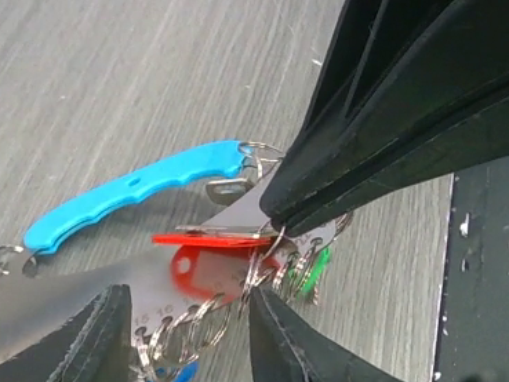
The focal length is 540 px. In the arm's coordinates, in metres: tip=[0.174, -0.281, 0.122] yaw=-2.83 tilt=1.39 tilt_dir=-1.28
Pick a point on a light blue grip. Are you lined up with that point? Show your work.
Light blue grip: at (217, 159)
Spot straight below the gripper: (176, 365)
Offset right in the picture ~ 0.019 m
Offset up in the picture ~ 0.100 m
Picture right, in the arm's axes = (cos(yaw), sin(yaw)) = (cos(-2.83), sin(-2.83)) = (-0.952, -0.307)
Picture up, in the arm's axes = (-sin(yaw), cos(yaw)) = (0.307, -0.952)
Move = offset right * picture right + offset up * picture up = 0.019 * (-0.952, -0.307) + 0.100 * (0.307, -0.952) = (0.013, -0.101) m
Target = tip + move = (0.174, -0.281) + (0.013, -0.101) = (0.187, -0.382) m
Distance to move = sqrt(0.013**2 + (-0.101)**2) = 0.102 m
Lined up (within 0.02 m)? 0.102 >= 0.02, so no
